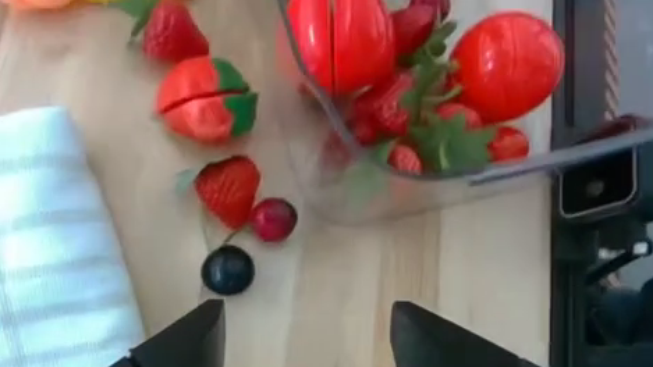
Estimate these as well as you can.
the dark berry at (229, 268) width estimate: 2.4 cm
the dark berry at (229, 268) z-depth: 21.2 cm
